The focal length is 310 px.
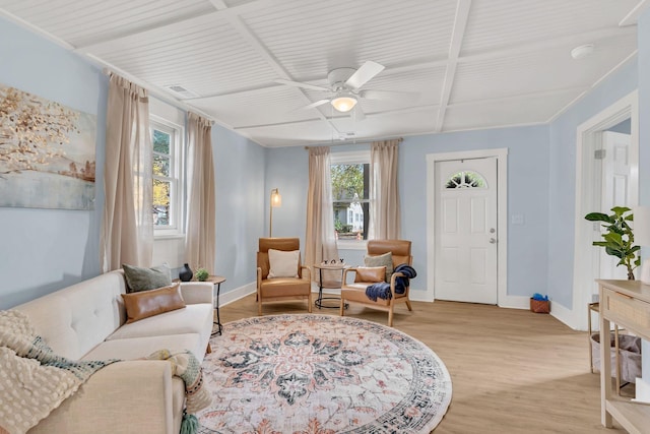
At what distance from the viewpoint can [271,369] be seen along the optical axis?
2.49 m

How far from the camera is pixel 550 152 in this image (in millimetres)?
4172

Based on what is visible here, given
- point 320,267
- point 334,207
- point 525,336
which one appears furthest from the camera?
point 334,207

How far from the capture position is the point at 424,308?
4.32 meters

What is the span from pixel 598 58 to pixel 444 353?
2.81 meters

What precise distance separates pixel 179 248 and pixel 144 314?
1.35 m

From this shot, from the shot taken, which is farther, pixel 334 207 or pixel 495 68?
pixel 334 207

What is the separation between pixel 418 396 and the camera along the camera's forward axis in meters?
2.12

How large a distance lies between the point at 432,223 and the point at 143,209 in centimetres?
379

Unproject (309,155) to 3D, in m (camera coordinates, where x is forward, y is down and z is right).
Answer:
(5.30, -1.06, -0.27)

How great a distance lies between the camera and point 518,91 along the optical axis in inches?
127

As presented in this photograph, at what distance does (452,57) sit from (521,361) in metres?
2.64

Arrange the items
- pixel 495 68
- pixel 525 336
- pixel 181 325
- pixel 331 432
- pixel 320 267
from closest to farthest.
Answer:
pixel 331 432 < pixel 181 325 < pixel 495 68 < pixel 525 336 < pixel 320 267

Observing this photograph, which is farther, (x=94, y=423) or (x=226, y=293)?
(x=226, y=293)

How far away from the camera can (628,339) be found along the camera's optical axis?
8.16ft

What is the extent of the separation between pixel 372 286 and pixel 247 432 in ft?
7.34

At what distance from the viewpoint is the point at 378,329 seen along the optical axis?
3.42 metres

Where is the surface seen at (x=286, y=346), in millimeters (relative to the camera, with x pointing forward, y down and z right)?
(2943, 1231, -363)

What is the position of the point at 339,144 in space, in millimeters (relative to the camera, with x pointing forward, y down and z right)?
(5219, -1220, 249)

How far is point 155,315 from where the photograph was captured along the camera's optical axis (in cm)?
247

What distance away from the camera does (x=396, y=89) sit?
10.5 feet

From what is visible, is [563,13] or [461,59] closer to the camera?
[563,13]

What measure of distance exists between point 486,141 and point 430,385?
3.58 metres
